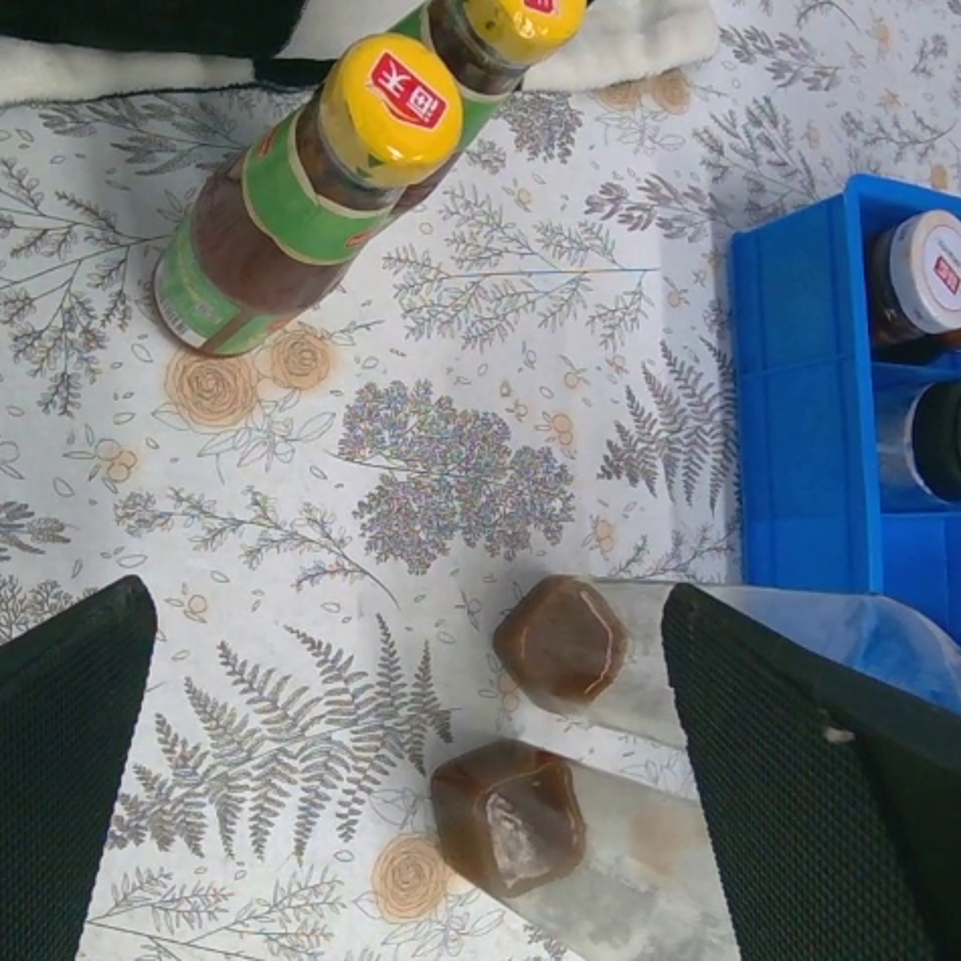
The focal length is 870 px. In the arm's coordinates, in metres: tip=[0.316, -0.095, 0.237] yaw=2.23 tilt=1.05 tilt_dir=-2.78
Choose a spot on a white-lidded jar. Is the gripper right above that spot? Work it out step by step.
White-lidded jar: pixel (921, 268)
Spot straight below the gripper: (154, 584)
Gap right in the image: about 0.340 m
Gap up in the image: about 0.155 m
Image right, in the arm's axes = (cos(yaw), sin(yaw)) = (cos(2.23), sin(2.23)) = (-0.612, 0.790)
Image up, in the arm's axes = (-sin(yaw), cos(yaw)) = (-0.790, -0.612)
Move = gap right * image right + gap up * image up = 0.340 * (-0.612, 0.790) + 0.155 * (-0.790, -0.612) = (-0.331, 0.174) m
Goal = tip + move = (0.316, -0.095) + (-0.331, 0.174) = (-0.015, 0.079) m
Distance to move = sqrt((-0.331)^2 + 0.174^2) = 0.374 m
Lined up (within 0.02 m)? 0.374 >= 0.02, so no
